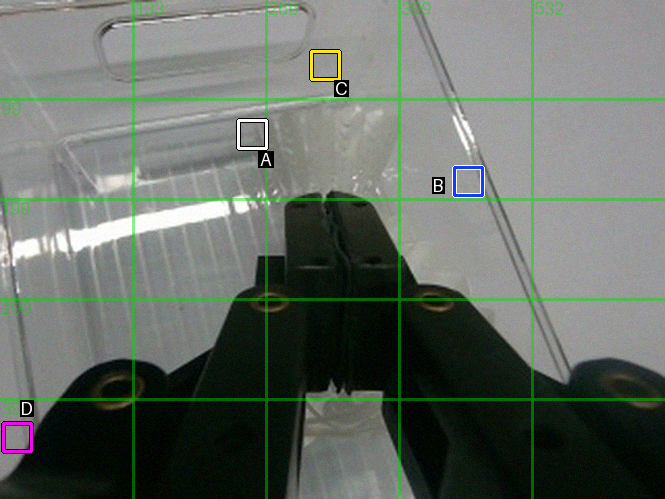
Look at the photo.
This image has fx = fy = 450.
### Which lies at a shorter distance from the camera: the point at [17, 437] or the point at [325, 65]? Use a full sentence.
Looking at the point at [17, 437] and the point at [325, 65], what sits nearer the lens is the point at [17, 437].

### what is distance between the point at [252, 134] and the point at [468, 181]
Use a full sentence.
The point at [468, 181] lies at a distance from the point at [252, 134] of about 120 mm.

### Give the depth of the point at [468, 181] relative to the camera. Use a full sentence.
In camera coordinates, the point at [468, 181] has a depth of 255 mm.

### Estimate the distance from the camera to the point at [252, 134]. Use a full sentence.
The camera is separated from the point at [252, 134] by 230 mm.

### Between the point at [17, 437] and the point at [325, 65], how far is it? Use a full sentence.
The distance from the point at [325, 65] to the point at [17, 437] is 230 mm.

